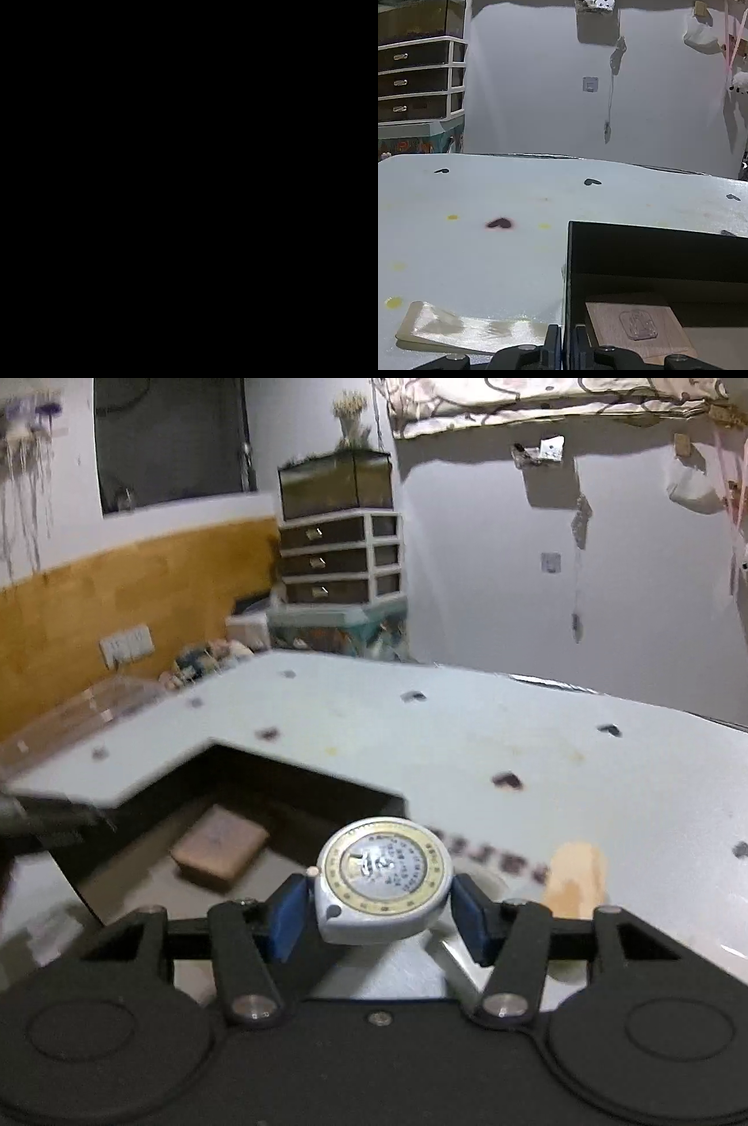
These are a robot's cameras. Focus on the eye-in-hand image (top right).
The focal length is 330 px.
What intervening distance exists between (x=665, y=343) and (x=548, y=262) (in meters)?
0.144

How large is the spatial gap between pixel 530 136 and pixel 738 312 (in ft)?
3.585

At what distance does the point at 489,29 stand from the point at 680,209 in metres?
1.026

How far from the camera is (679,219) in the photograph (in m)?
0.420

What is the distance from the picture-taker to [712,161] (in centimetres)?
123.3

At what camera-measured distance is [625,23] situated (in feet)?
3.573

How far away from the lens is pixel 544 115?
1.228 m

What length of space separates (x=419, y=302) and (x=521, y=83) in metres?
1.088

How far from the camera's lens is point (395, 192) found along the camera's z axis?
0.441m

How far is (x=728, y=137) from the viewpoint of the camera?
1.194 metres

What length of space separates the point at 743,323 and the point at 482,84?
1.190 meters

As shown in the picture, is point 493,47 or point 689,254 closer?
point 689,254

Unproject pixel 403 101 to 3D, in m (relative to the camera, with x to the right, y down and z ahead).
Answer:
(-0.528, -0.306, 0.989)

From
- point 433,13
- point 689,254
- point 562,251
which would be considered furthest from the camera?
point 433,13

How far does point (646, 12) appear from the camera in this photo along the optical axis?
3.492ft

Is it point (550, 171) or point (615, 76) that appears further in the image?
point (615, 76)

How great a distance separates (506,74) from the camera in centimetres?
118.5

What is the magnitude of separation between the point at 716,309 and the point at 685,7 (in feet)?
3.832

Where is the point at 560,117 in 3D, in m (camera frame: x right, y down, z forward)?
(-0.008, -0.257, 1.229)

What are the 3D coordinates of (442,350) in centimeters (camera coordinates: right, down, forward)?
(-8.3, 10.7, 18.7)

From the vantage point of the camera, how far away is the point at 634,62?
1.140 m

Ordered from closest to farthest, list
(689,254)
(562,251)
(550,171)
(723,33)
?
(689,254) < (562,251) < (550,171) < (723,33)

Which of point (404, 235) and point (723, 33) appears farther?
point (723, 33)
